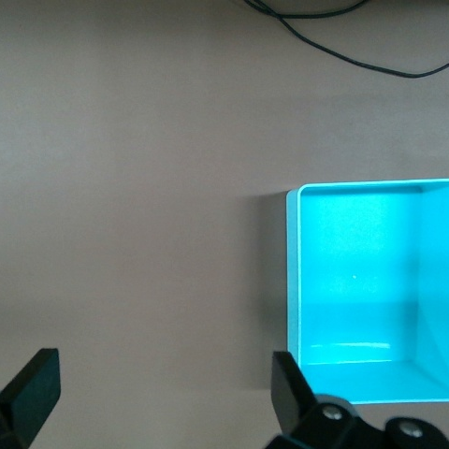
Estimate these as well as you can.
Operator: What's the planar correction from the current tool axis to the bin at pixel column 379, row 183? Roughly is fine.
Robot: right by 0.27 m and up by 0.08 m
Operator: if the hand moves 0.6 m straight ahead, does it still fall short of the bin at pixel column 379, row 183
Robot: no
